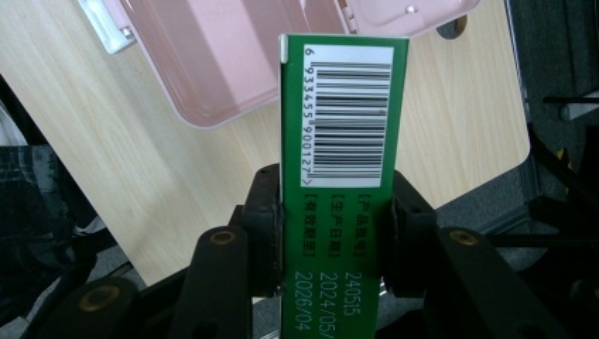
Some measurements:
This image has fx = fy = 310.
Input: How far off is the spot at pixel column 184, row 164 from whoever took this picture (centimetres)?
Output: Roughly 37.6 cm.
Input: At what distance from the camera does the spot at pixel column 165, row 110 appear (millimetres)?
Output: Roughly 358 mm.
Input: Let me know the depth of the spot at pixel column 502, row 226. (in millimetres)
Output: Roughly 1330 mm.
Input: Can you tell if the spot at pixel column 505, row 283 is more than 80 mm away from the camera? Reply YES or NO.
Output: NO.
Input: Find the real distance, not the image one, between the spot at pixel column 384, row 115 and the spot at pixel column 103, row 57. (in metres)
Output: Roughly 0.365 m.
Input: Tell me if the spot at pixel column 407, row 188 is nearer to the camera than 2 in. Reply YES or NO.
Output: NO.
